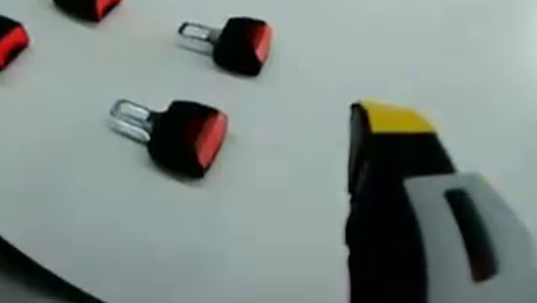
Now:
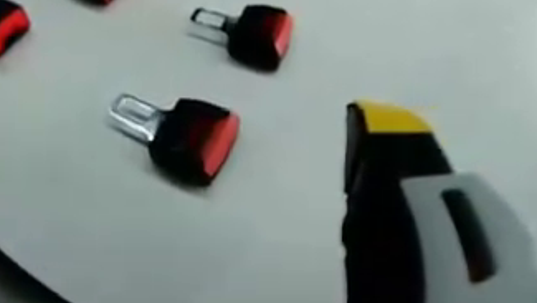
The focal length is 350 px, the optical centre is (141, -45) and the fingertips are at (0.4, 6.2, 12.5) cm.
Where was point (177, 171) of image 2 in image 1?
[173, 165]
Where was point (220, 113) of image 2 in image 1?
[210, 112]
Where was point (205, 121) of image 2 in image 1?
[197, 119]
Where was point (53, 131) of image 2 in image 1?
[56, 136]
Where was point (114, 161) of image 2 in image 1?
[113, 160]
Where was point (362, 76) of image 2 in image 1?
[343, 80]
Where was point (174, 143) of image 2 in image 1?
[169, 140]
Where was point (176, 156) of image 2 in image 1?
[171, 152]
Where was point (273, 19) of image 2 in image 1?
[254, 29]
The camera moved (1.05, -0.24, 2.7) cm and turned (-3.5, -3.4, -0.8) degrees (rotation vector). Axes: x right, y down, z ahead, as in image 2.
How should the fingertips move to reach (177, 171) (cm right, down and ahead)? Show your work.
Match in image 1: (173, 165)
Lens distortion: significant, but it mostly cancels in the depth
Corrected for the turn = (173, 165) rotated by (3.5, 3.4, 0.8) degrees = (190, 139)
Shift in y = 139 - 171 = -32 px
Pixels from centre = 139 - (-45) = 184 px
Depth = (focal length · move down - pixels from centre · move ahead) / shift = (350 · (-0.24) - 184 · 2.7) / (-32) = (-84 - 496.8) / (-32) = -580.8 / (-32) = 18.1 cm
Right of the camera ≈ 2.2 cm
Down from the camera ≈ 12.9 cm
From the fingertips = (right, down, depth) - fingertips = (2.2, 12.9, 18.1) - (0.4, 6.2, 12.5) = (1.8, 6.7, 5.6) cm
Would the fingertips close on that exact spot? no
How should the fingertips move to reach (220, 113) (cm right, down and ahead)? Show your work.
Match in image 1: (210, 112)
Lens distortion: significant, but it mostly cancels in the depth
Corrected for the turn = (210, 112) rotated by (3.5, 3.4, 0.8) degrees = (228, 90)
Shift in y = 90 - 113 = -23 px
Pixels from centre = 90 - (-45) = 135 px
Depth = (focal length · move down - pixels from centre · move ahead) / shift = (350 · (-0.24) - 135 · 2.7) / (-23) = (-84 - 364.5) / (-23) = -448.5 / (-23) = 19.5 cm
Right of the camera ≈ 4.8 cm
Down from the camera ≈ 9.6 cm
From the fingertips = (right, down, depth) - fingertips = (4.8, 9.6, 19.5) - (0.4, 6.2, 12.5) = (4.4, 3.4, 7.0) cm
Would the fingertips close on that exact spot? no
